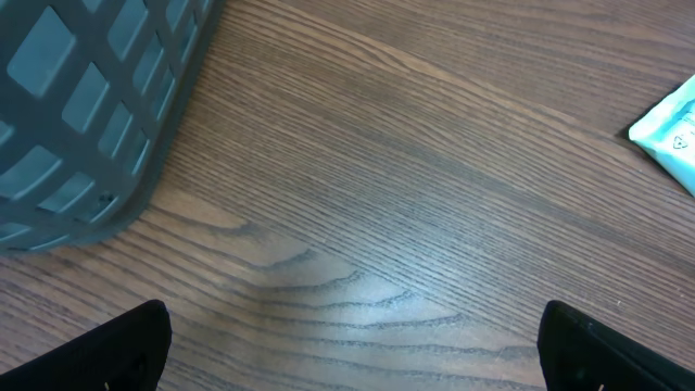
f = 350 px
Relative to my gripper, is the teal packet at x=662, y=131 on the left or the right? right
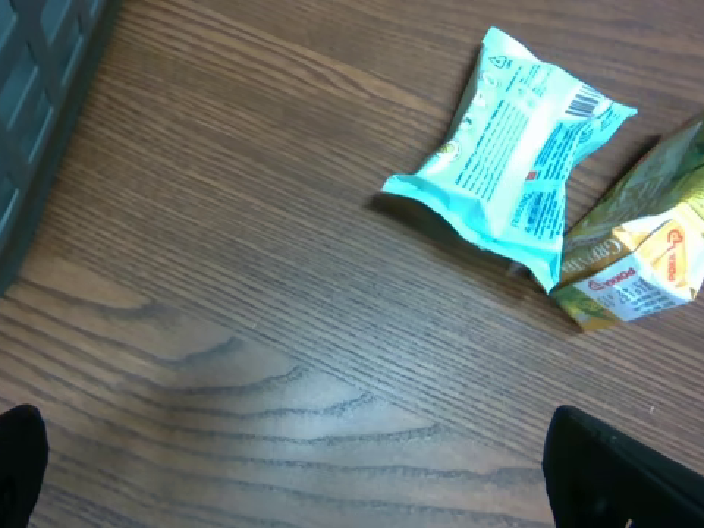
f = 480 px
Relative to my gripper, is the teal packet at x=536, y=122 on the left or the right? right
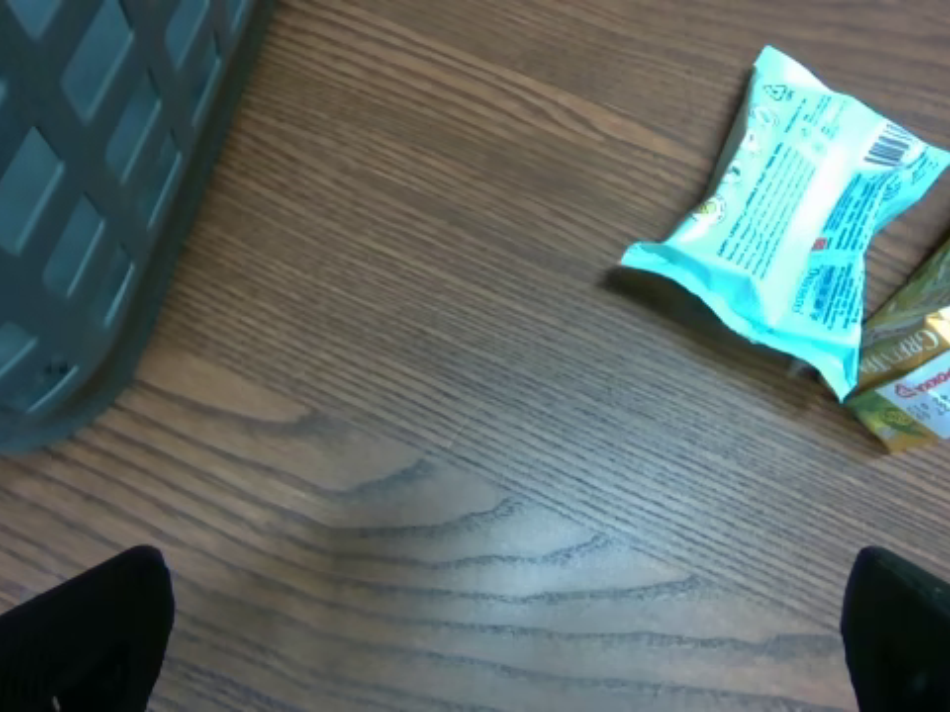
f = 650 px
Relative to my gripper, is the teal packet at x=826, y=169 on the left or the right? right
